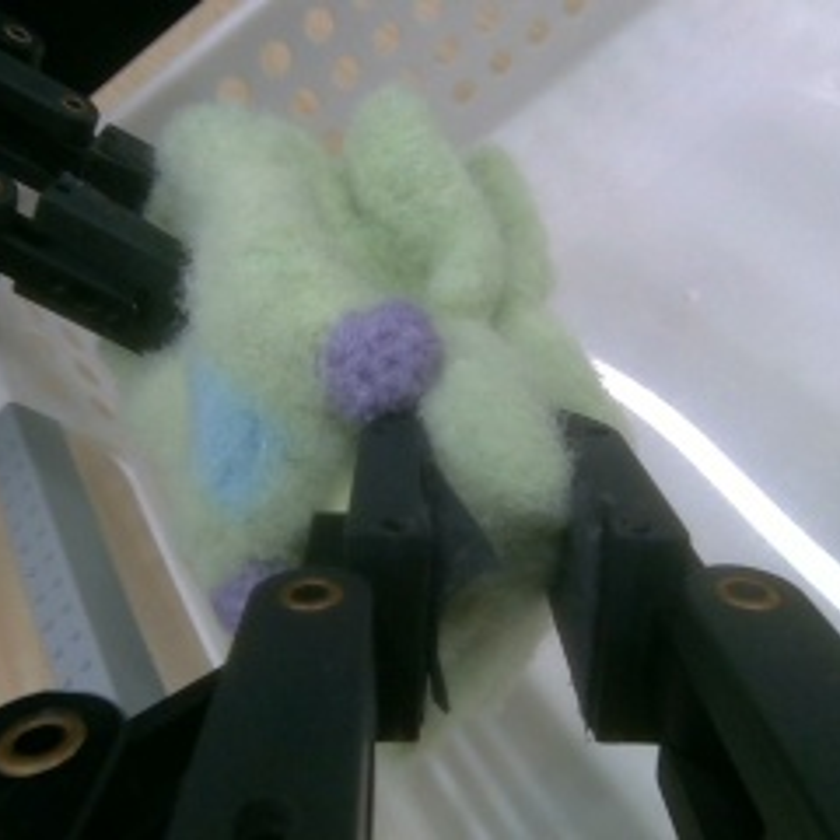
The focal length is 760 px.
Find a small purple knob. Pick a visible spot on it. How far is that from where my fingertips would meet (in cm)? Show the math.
Where the fingertips would meet: pixel (471, 464), depth ~ 11.2 cm
Small purple knob: pixel (383, 358), depth ~ 9.1 cm
Forward = object depth - fingertip depth = 9.1 - 11.2 = -2.1 cm
Right of the fingertips ~ -1.2 cm
Down from the fingertips ~ -1.4 cm
Total distance = sqrt(forward**2 + right**2 + down**2) = sqrt((-2.1)**2 + (-1.2)**2 + (-1.4)**2) = 2.8 cm
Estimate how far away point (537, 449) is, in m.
0.085
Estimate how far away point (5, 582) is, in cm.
25.1
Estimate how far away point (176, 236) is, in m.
0.131
